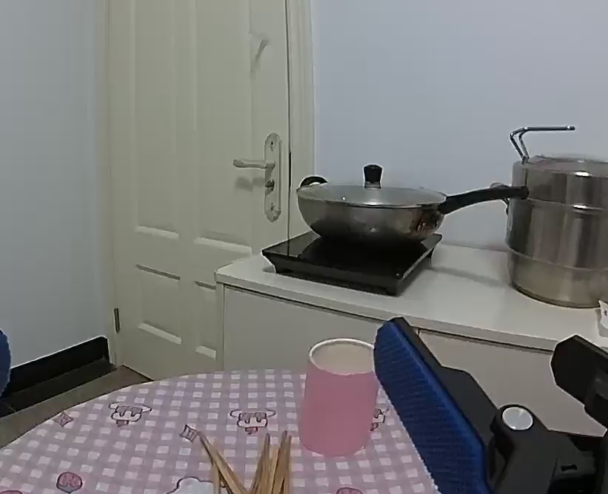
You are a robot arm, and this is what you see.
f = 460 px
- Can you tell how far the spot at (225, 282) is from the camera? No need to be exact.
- 0.85m.
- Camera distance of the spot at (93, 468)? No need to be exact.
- 0.40m.
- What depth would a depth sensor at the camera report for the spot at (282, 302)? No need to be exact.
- 0.80m.
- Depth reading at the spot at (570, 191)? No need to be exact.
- 0.66m.
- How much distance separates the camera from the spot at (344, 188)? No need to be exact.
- 0.99m.
